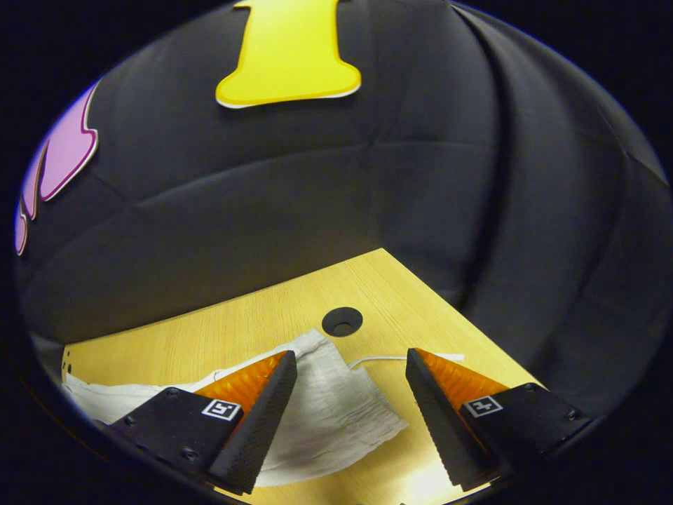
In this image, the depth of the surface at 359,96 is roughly 25.9 centimeters.
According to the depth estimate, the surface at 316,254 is 45.4 centimeters from the camera.
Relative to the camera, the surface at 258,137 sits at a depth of 25.8 centimeters.
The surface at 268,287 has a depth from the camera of 46.1 centimeters.
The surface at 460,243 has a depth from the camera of 49.8 centimeters.
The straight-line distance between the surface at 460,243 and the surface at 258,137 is 50.7 centimeters.
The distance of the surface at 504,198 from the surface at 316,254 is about 45.6 centimeters.
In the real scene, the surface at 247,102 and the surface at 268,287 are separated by 39.6 centimeters, point to point.
